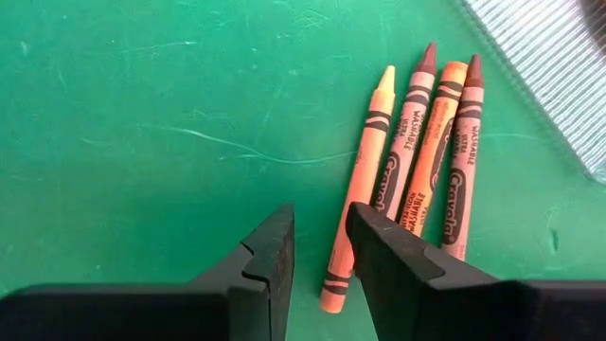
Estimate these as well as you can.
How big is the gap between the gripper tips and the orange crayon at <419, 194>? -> Measured from the fingertips, the orange crayon at <419, 194> is 35 millimeters away.
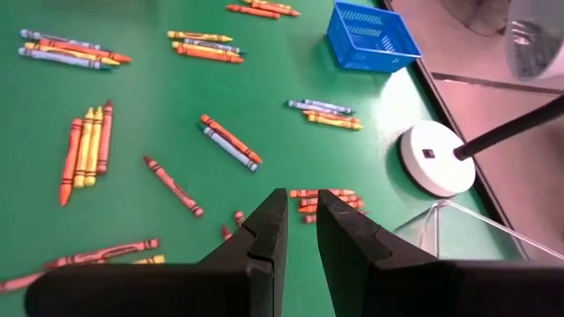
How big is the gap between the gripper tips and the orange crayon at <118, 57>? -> Measured from the fingertips, the orange crayon at <118, 57> is 348 millimeters away.
